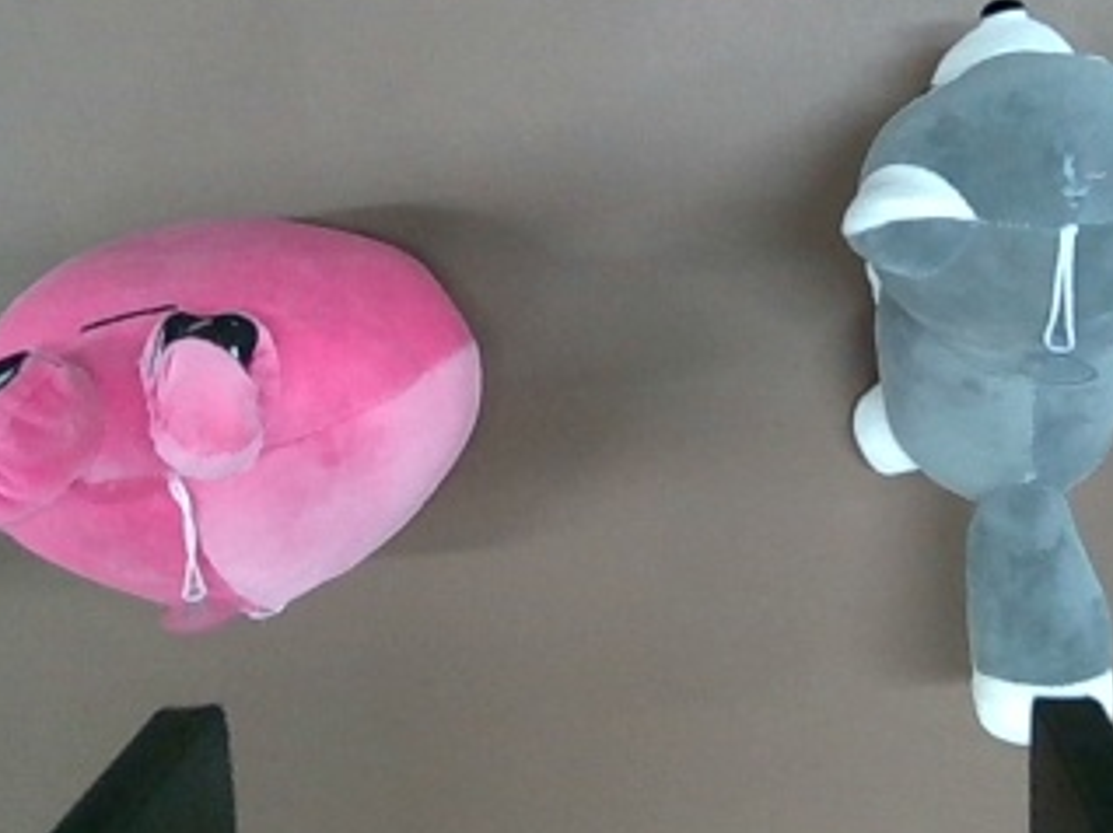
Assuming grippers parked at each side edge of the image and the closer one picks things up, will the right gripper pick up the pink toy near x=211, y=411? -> No.
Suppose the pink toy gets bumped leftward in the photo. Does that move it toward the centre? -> No.
